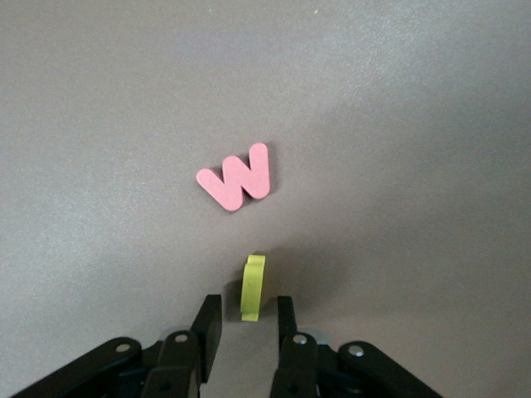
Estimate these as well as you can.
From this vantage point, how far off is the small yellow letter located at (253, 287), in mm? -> 146
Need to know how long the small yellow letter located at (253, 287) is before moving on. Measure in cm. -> 3.3
